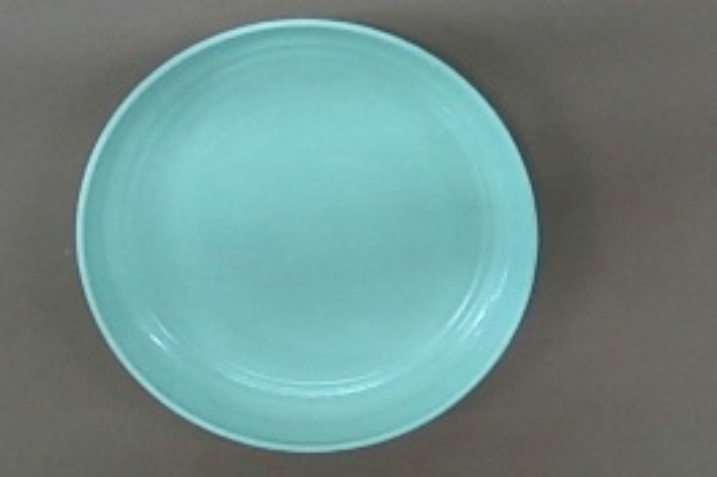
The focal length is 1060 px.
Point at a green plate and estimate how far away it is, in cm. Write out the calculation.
Position in the image: (309, 208)
Endpoints: (77, 235), (535, 235)
Apparent size = 535 − 77 = 458 px
Real size ≈ 19.7 cm
Depth = focal length × real size ÷ apparent size = 1060 × 19.7 ÷ 458 = 45.6 cm
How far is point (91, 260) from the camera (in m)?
0.46
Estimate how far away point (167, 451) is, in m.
0.51
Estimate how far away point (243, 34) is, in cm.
43.1
